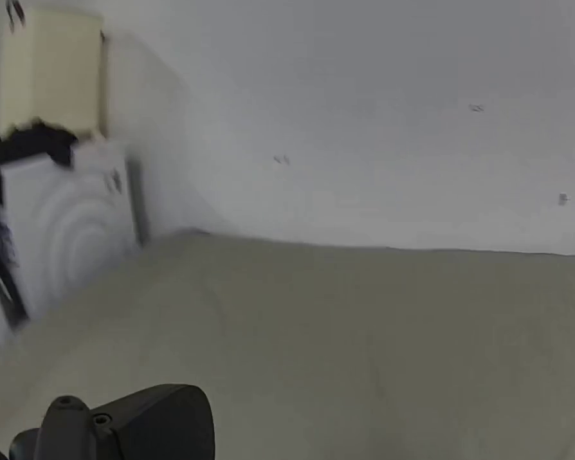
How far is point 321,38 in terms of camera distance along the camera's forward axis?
1085 mm

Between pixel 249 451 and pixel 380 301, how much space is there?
46.2 centimetres

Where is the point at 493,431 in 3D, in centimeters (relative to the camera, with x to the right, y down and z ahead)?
(26.2, 28.9, 39.8)

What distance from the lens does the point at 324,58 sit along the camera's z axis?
43.41 inches

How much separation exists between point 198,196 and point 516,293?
113.7cm

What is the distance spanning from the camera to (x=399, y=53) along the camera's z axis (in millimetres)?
1019

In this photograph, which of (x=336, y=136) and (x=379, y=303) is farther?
(x=336, y=136)

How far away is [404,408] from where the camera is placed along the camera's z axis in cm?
48.0

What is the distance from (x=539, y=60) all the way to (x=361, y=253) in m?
0.848

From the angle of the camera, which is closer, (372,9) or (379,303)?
(379,303)

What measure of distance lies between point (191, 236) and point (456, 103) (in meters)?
0.991

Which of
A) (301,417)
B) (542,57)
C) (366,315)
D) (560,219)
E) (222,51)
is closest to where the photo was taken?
(301,417)

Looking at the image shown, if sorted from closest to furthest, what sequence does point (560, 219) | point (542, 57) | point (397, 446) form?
point (397, 446) < point (542, 57) < point (560, 219)

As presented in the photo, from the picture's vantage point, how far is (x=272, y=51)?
115.0 centimetres

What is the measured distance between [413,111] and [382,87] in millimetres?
127

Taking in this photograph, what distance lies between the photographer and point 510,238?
1.062 meters

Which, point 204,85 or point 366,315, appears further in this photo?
point 204,85

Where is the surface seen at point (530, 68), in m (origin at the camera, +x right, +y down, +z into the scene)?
(0.725, -0.527, 0.887)

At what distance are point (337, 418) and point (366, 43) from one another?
3.419 ft

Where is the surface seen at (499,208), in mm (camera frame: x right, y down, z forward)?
(686, -73, 1047)

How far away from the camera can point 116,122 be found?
1439 mm

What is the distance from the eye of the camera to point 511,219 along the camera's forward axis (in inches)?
41.09

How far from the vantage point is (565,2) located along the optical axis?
775 millimetres
